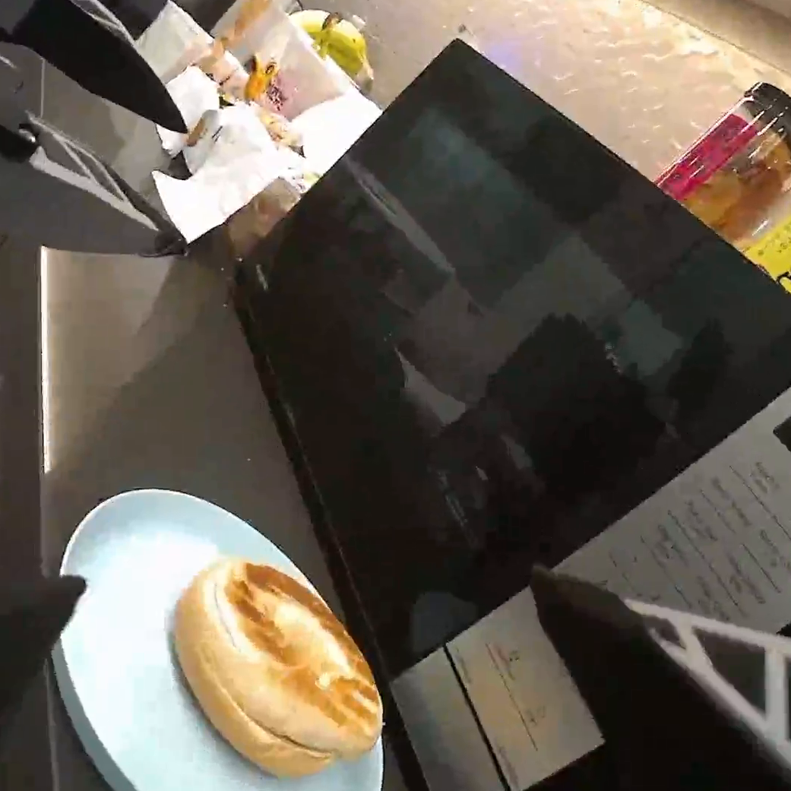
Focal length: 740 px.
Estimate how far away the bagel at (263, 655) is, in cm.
31.5
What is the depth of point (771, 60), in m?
0.837
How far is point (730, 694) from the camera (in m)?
0.072
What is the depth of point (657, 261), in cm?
39.5
